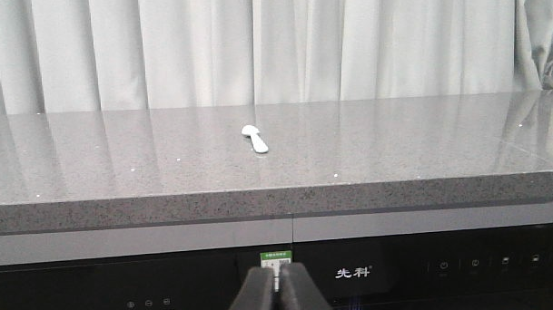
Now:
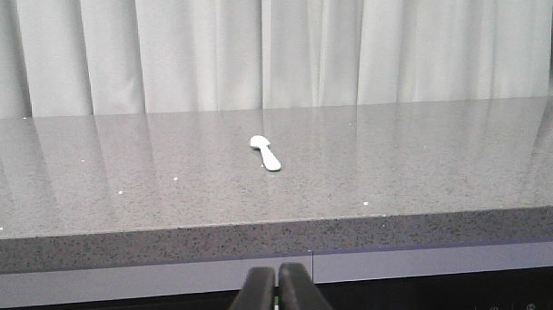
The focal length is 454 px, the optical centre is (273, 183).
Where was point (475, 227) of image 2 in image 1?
[423, 193]
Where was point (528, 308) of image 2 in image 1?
[473, 264]
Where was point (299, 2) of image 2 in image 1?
[286, 8]
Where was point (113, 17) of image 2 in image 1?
[119, 23]
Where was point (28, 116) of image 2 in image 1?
[42, 112]
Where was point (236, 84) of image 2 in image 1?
[230, 83]
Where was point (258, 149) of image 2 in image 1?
[249, 136]
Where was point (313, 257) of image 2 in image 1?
[293, 220]
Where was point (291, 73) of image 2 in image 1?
[280, 73]
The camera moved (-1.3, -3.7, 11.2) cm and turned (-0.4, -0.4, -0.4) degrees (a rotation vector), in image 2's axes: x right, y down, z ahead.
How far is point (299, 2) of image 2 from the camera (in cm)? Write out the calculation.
Match in image 1: (286, 8)
Lens distortion: small
Corrected for the turn = (286, 8) rotated by (0.4, 0.4, 0.4) degrees = (290, 4)
Parallax in x = 290 − 299 = -9 px, too small to triangulate
Depth ≈ 101.9 cm
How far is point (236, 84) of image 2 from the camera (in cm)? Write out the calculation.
Match in image 1: (230, 83)
Lens distortion: small
Corrected for the turn = (230, 83) rotated by (0.4, 0.4, 0.4) degrees = (234, 79)
Parallax in y = 79 − 84 = -5 px, too small to triangulate
Depth ≈ 106.4 cm
